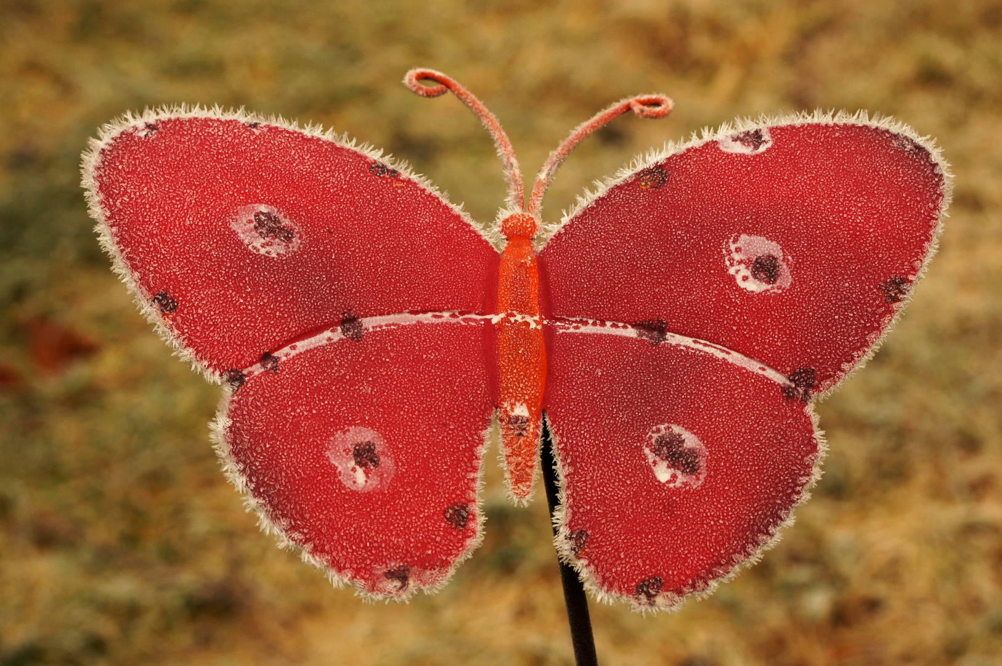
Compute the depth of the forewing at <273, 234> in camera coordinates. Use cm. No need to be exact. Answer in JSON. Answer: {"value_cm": 25}
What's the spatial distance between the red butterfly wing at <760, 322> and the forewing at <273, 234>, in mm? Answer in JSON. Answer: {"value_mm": 103}
